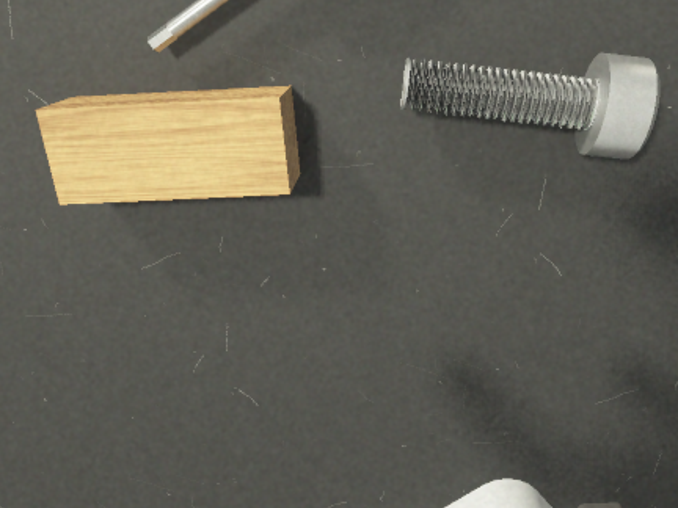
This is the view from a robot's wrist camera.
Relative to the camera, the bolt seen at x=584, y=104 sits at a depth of 24 cm.
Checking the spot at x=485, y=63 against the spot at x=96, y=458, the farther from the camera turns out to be the spot at x=96, y=458.
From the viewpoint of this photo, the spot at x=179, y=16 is 26 cm away.
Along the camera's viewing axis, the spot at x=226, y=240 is 31 cm out.
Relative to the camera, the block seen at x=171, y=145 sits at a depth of 26 cm.
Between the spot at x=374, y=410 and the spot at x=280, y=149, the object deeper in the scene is the spot at x=374, y=410.
